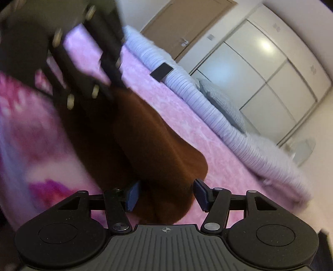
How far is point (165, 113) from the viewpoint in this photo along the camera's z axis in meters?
0.487

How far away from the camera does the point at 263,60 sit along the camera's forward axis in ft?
5.377

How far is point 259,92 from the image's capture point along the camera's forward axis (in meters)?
1.779

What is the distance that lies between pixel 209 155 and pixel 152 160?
366 millimetres

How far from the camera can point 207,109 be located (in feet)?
2.476

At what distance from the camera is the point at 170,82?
813 millimetres

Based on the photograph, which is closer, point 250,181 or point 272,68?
point 250,181

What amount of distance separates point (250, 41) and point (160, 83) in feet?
6.248

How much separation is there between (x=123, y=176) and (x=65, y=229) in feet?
0.394

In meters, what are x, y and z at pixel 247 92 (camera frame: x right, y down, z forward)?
(1.096, -0.733, 1.859)

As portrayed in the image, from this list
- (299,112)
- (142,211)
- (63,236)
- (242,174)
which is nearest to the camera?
(63,236)

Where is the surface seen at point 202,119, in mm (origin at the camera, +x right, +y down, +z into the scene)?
(176, -135, 775)

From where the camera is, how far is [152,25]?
1.757 m

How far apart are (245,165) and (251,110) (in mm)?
1519

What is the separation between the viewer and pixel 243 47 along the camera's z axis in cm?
170.7

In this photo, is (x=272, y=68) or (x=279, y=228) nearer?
(x=279, y=228)

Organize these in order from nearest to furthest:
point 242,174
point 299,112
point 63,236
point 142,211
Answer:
point 63,236 < point 142,211 < point 242,174 < point 299,112

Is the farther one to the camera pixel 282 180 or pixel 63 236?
pixel 282 180

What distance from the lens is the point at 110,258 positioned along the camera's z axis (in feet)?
0.127

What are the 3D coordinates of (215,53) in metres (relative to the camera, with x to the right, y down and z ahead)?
(0.678, -1.332, 1.886)

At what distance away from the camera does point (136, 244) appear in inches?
1.85

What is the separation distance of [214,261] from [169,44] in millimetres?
2362

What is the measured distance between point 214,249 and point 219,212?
2.7cm
